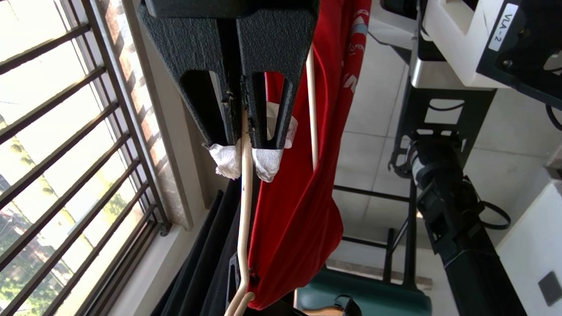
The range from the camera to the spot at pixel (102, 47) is 36.7 in.
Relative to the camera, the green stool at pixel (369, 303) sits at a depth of 39.5 in.
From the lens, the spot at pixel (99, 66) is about 37.7 in away.
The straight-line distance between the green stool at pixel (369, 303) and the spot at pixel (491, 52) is 35.6 in.
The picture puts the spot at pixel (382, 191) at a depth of 59.9 in.
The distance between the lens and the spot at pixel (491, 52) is 11.8 in.
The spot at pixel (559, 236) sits 44.5 in from the camera.
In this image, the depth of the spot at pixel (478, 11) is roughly 12.7 in.
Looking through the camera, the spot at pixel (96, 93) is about 39.1 in away.
